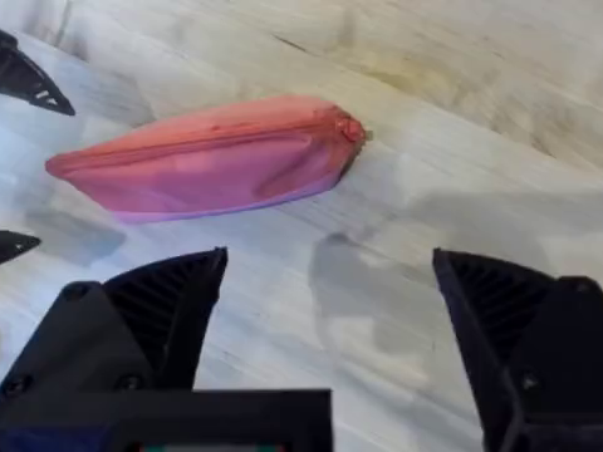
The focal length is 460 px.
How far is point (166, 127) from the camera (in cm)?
33.0
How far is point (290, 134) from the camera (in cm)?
32.0
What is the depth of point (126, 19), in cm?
42.3
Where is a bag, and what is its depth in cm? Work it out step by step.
Position in the image: (246, 156)
Endpoints: (77, 187), (365, 134)
Size in pixels = √((365 - 77)² + (187 - 134)²) = 293 px
Actual size ≈ 22.1 cm
Depth = focal length · actual size / size in pixels = 460 · 22.1 / 293 = 34.7 cm
